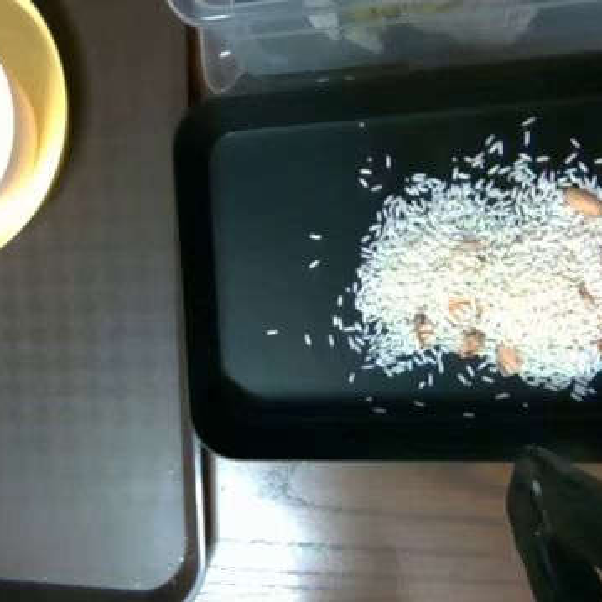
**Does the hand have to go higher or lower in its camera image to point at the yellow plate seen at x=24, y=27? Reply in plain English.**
To face the yellow plate seen at x=24, y=27 head-on, the arm should shift in its camera frame up.

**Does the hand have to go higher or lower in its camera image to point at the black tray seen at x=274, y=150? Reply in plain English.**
To face the black tray seen at x=274, y=150 head-on, the arm should shift in its camera frame up.

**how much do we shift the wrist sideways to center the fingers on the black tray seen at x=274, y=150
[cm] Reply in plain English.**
The left-right offset of the black tray seen at x=274, y=150 with respect to the end effector is 2.3cm to the right.

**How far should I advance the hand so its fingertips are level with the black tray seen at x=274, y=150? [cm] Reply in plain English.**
For the fingertips to be even with the black tray seen at x=274, y=150, the arm must advance 24.0cm.

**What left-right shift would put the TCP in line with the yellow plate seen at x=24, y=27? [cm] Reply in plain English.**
The left/right displacement of the yellow plate seen at x=24, y=27 relative to the tool tip is 12.0cm to the left.

